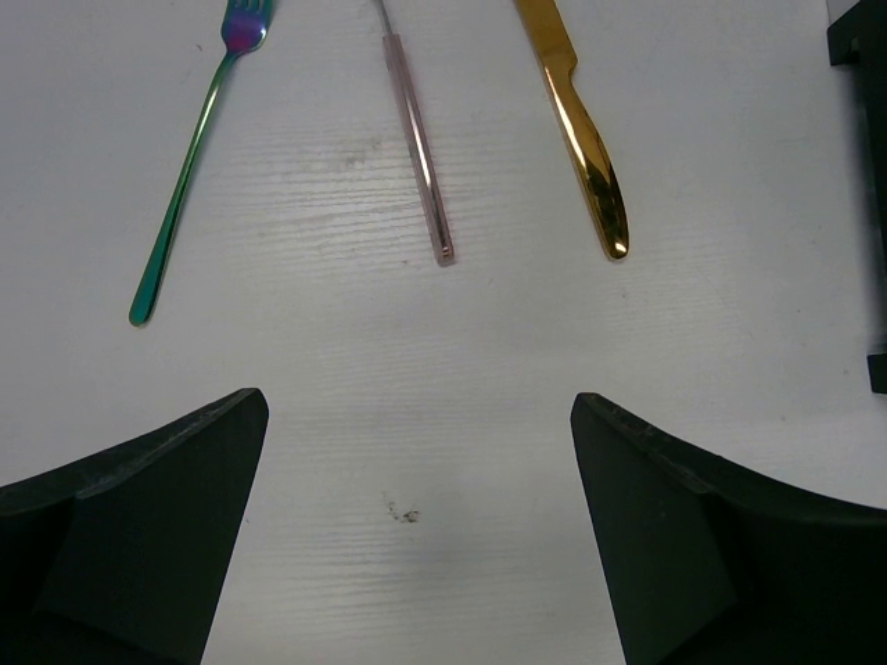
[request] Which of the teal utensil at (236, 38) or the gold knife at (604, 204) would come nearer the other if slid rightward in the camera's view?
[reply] The teal utensil
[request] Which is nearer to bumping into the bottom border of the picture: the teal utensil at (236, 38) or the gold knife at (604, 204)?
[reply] The gold knife
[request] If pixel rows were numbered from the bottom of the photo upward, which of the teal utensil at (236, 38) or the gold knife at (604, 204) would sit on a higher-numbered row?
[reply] The teal utensil
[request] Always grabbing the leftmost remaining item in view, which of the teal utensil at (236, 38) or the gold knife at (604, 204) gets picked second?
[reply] The gold knife
